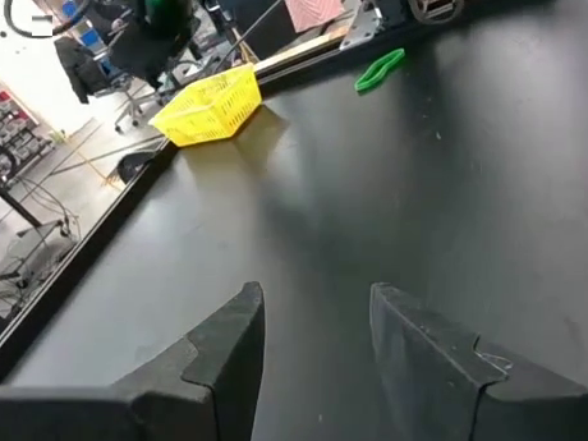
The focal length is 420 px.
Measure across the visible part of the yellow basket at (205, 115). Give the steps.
True size: about 16.6 cm
Edge pixels: (157, 128), (258, 93)
Apparent size = sqrt((258 - 157)^2 + (128 - 93)^2) = 107 px
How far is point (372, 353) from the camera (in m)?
0.23
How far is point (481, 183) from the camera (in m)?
0.29
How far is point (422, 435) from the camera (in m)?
0.08
